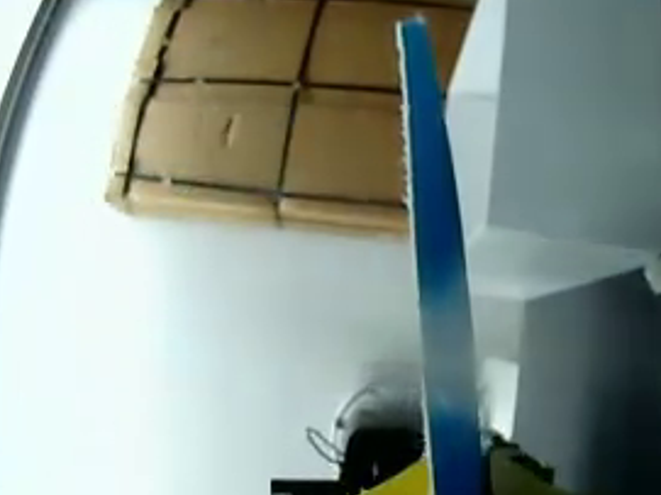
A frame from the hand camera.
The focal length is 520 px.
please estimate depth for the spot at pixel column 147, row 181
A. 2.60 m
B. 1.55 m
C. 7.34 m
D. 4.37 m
B.
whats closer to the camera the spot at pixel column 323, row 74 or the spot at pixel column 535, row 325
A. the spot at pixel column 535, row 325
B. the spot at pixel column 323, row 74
A.
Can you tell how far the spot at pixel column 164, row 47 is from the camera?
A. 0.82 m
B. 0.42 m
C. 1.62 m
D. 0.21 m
C.
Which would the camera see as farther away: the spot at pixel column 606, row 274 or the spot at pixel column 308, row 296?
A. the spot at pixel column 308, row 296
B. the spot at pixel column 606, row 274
A.
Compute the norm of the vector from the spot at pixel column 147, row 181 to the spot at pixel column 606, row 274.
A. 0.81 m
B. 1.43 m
B.
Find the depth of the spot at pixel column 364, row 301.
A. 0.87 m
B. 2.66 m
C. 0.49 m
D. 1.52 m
D.
